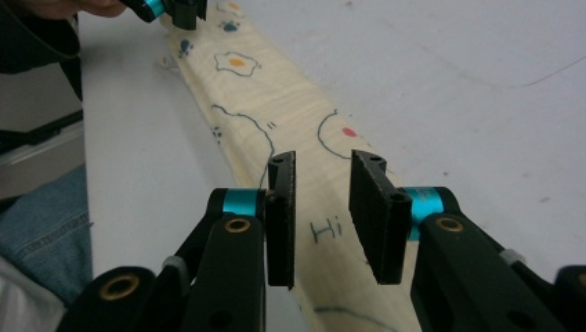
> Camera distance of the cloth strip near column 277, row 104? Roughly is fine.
21 cm
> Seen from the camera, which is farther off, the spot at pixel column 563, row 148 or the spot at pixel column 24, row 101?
the spot at pixel column 24, row 101
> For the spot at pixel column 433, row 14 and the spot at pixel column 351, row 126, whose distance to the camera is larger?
the spot at pixel column 433, row 14
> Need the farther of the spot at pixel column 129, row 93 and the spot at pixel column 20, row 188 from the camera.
the spot at pixel column 20, row 188
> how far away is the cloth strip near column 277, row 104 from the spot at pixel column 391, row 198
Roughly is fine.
15 cm
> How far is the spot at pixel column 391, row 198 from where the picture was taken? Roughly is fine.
8 cm
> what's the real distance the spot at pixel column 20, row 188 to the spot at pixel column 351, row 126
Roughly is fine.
147 cm
